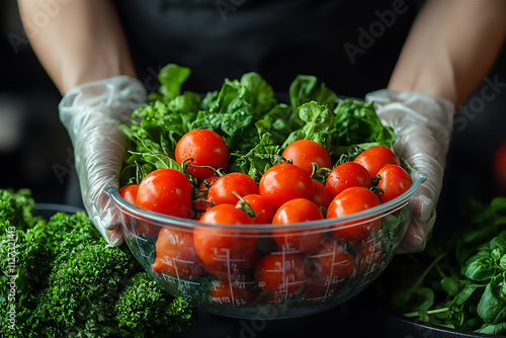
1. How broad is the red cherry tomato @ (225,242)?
5.1 cm
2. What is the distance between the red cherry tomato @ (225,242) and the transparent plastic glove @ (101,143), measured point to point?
24.4 cm
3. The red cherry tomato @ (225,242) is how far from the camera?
52.8 cm
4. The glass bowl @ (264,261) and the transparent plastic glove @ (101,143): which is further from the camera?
the transparent plastic glove
